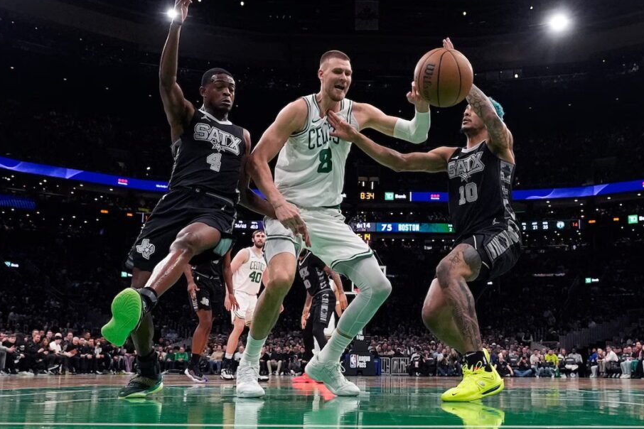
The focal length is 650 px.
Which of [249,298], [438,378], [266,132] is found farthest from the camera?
[438,378]

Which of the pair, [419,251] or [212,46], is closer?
[212,46]

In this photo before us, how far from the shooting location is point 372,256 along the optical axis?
15.5 feet

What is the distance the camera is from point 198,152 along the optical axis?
15.0 ft

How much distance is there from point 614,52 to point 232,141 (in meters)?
31.5

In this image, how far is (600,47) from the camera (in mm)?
32203

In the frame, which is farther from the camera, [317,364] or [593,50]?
[593,50]

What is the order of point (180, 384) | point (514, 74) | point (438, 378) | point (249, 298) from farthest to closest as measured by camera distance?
point (514, 74) > point (438, 378) > point (249, 298) > point (180, 384)

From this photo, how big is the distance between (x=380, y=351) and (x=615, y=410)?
2199cm

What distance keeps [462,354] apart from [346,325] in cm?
85

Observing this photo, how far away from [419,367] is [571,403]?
65.3 feet

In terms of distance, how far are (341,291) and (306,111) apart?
3287mm

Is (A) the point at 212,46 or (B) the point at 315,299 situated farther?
(A) the point at 212,46

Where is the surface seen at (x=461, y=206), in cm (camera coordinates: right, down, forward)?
(106, -6, 496)

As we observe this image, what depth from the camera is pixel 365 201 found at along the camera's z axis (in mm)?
37423

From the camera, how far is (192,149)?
4583 mm

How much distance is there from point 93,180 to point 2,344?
18.9 metres

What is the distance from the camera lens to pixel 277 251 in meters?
4.48

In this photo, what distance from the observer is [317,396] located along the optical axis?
15.1 feet

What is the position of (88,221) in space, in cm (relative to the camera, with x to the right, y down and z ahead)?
(-1309, 42, 3618)

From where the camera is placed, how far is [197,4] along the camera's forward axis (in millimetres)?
28881

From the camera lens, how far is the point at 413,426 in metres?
2.58

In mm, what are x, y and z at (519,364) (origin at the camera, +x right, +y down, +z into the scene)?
(7193, 5466, 23675)
